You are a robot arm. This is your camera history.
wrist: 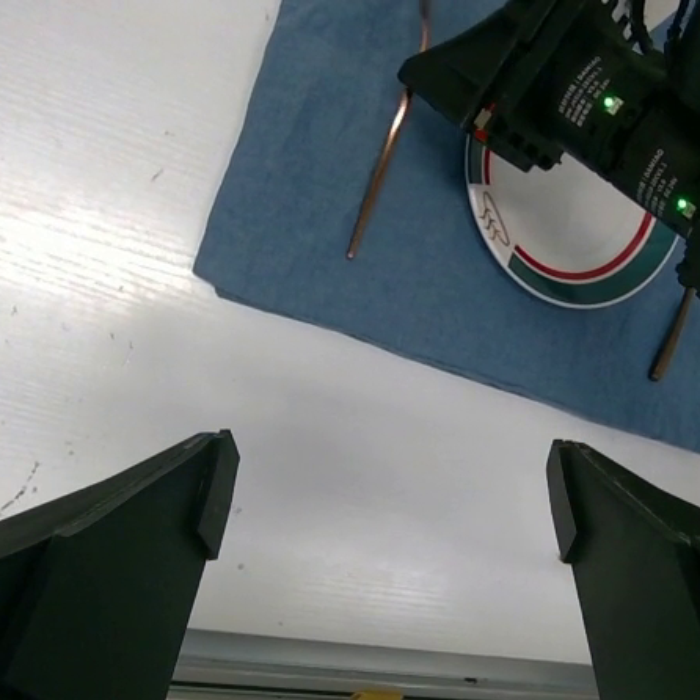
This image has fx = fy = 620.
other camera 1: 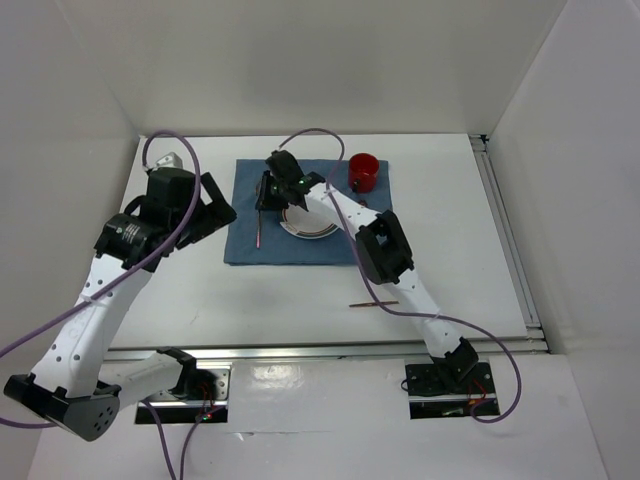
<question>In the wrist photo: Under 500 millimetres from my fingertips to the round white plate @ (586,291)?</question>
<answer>yes</answer>
